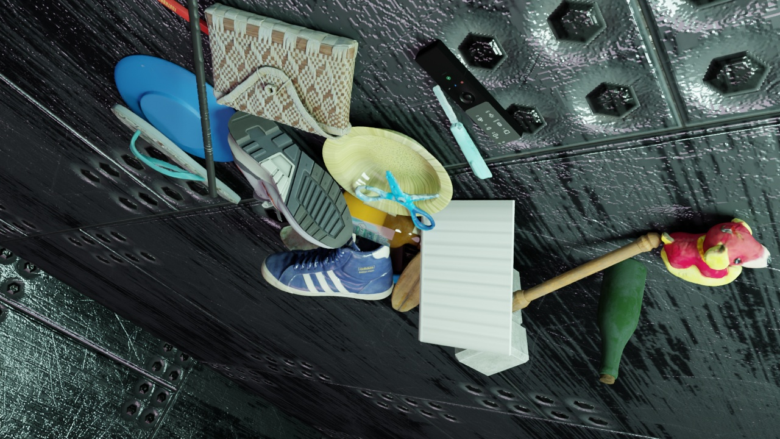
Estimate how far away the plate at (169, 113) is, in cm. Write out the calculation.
Edge pixels: (114, 69), (233, 160)
Actual span parallel to the image plane ≈ 23.2 cm
Span in pixels = sqrt((233 - 114)^2 + (160 - 69)^2) = 150 px
Focal length ≈ 560 px
Depth = focal length * actual span / span in pixels = 560 * 23.2 / 150 = 86.6 cm
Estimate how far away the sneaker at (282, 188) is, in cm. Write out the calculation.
Edge pixels: (228, 121), (350, 239)
Actual span parallel to the image plane ≈ 25.5 cm
Span in pixels = sqrt((350 - 228)^2 + (239 - 121)^2) = 170 px
Depth = focal length * actual span / span in pixels = 560 * 25.5 / 170 = 84.0 cm
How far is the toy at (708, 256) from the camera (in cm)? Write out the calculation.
Edge pixels: (665, 266), (765, 246)
Actual span parallel to the image plane ≈ 12.1 cm
Span in pixels = sqrt((765 - 665)^2 + (266 - 246)^2) = 102 px
Depth = focal length * actual span / span in pixels = 560 * 12.1 / 102 = 66.4 cm
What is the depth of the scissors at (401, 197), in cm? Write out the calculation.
Edge pixels: (356, 187), (434, 226)
Actual span parallel to the image plane ≈ 12.3 cm
Span in pixels = sqrt((434 - 356)^2 + (226 - 187)^2) = 87 px
Depth = focal length * actual span / span in pixels = 560 * 12.3 / 87 = 79.2 cm
